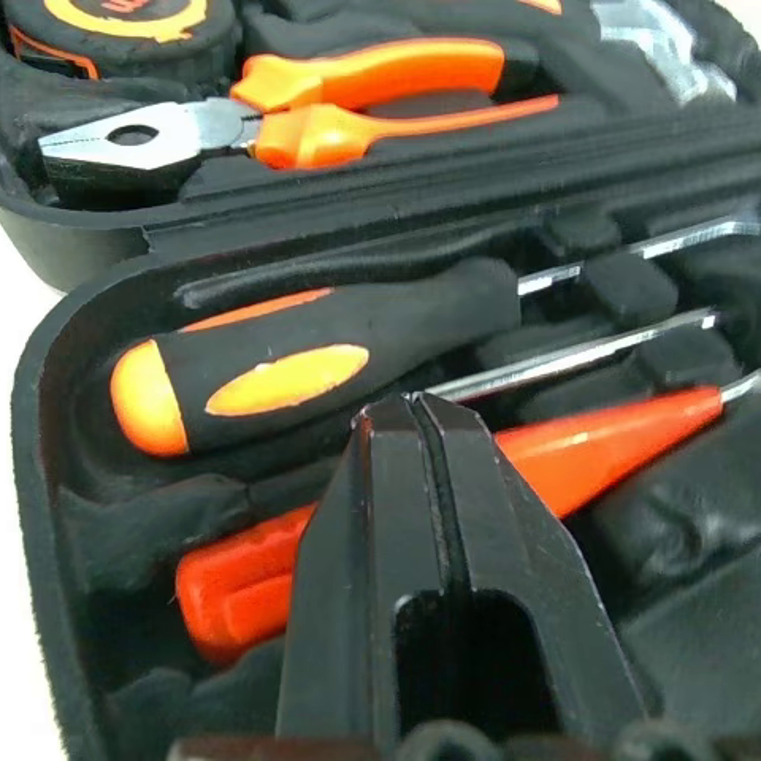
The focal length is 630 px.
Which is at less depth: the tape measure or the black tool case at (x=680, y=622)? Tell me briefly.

The nearer one is the black tool case.

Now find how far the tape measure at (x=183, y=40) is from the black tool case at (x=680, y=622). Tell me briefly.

~17.4 centimetres

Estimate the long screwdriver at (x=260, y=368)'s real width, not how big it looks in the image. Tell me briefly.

About 2.3 centimetres across.

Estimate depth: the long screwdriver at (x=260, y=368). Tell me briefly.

About 11.7 centimetres from the camera.

